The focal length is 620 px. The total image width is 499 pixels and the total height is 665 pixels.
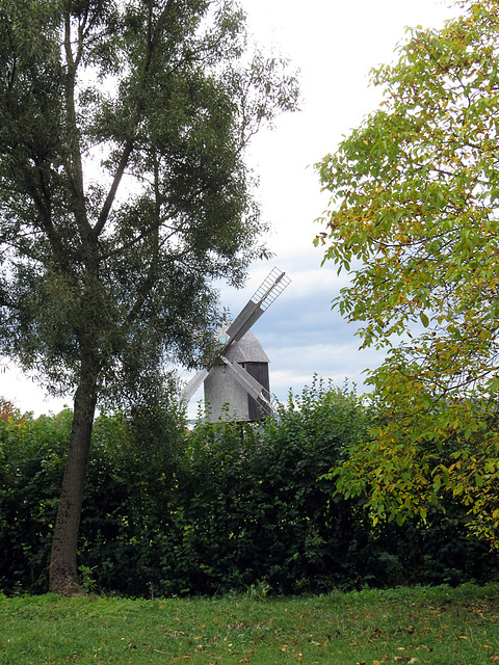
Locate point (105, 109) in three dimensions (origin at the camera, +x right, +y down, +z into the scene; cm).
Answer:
(-261, -404, 1122)

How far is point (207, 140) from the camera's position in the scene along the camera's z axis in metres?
10.8

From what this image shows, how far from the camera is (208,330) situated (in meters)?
11.8

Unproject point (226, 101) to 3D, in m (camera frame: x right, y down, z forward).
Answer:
(-0.43, -4.29, 11.48)

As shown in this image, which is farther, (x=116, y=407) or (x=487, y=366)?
(x=116, y=407)

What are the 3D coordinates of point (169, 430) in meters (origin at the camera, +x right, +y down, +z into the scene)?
(-1.45, 1.79, 11.26)

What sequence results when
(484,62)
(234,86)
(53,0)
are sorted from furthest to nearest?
(234,86) > (53,0) > (484,62)

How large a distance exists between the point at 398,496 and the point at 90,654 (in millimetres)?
4043

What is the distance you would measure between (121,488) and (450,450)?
6.21 meters

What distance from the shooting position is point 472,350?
23.0 feet

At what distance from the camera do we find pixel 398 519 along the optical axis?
717 centimetres

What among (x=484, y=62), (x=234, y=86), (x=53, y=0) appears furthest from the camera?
(x=234, y=86)

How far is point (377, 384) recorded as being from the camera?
698 centimetres

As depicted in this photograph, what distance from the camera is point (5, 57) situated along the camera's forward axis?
9.84 m

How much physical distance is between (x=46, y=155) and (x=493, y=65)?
23.1 ft

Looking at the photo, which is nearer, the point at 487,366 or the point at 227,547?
the point at 487,366

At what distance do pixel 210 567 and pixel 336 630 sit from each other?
3.96 m

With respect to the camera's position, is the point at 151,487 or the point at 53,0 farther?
the point at 151,487

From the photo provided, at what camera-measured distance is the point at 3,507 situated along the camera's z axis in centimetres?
1212

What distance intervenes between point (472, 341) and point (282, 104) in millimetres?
6858

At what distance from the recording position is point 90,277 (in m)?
10.1

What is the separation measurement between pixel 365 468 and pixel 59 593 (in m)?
5.83

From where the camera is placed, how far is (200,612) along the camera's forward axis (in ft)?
29.7
